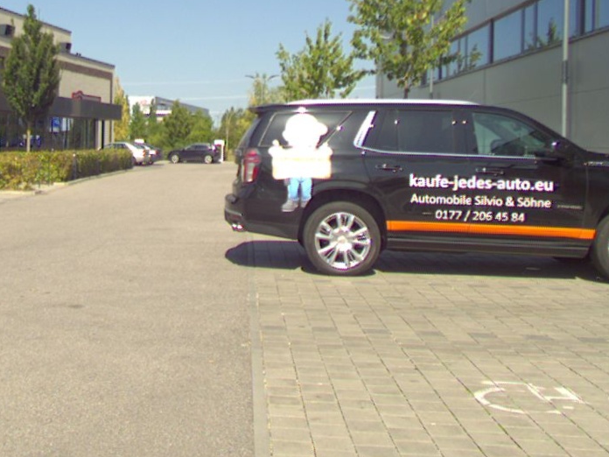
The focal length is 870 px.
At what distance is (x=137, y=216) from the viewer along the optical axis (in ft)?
57.3

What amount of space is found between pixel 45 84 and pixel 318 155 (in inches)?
884

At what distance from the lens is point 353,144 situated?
32.9ft

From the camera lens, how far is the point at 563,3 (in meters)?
17.7

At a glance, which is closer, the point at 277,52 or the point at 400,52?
the point at 400,52

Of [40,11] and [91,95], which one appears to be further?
[91,95]

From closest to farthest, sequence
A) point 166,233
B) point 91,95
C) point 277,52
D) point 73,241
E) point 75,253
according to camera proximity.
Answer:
point 75,253 < point 73,241 < point 166,233 < point 277,52 < point 91,95

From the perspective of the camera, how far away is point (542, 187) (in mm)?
10074

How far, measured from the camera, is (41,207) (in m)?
19.9

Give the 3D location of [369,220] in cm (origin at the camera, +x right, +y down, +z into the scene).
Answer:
(66, -10, 1002)

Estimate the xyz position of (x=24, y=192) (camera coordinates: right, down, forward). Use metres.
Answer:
(-8.10, -0.94, 24.50)

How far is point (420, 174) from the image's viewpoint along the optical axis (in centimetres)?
1013

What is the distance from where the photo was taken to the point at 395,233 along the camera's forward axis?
10.2 meters

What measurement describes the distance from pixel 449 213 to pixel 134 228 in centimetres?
651

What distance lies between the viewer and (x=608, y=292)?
9576 mm

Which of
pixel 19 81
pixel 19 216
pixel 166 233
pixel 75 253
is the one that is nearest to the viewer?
pixel 75 253

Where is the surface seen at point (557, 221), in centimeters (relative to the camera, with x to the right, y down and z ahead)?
(261, -10, 1021)

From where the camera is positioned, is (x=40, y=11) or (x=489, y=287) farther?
(x=40, y=11)

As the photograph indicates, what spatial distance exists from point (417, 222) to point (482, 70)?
14.8 m

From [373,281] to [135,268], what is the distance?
2.68m

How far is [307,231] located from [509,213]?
2.12 meters

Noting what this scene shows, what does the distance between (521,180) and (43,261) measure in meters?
5.51

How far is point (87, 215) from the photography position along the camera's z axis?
57.2 feet
